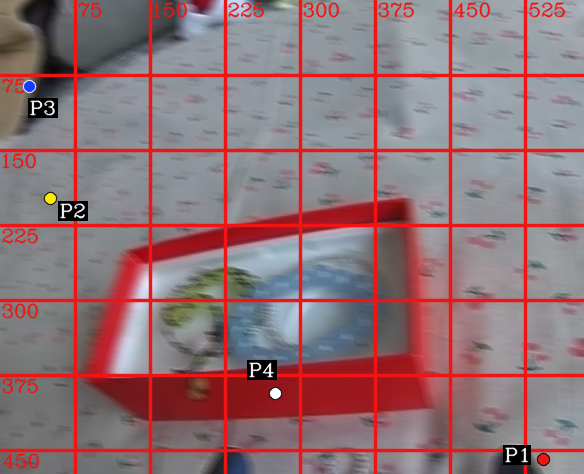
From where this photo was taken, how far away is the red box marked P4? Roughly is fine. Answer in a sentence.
That's 9 inches.
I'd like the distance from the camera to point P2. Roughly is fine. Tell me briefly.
Roughly 22 inches from the viewpoint.
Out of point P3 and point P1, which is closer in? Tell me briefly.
Point P1, it seems.
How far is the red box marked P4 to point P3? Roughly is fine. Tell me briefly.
Around 36 inches.
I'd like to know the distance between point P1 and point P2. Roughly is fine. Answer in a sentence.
It's about 24 inches.
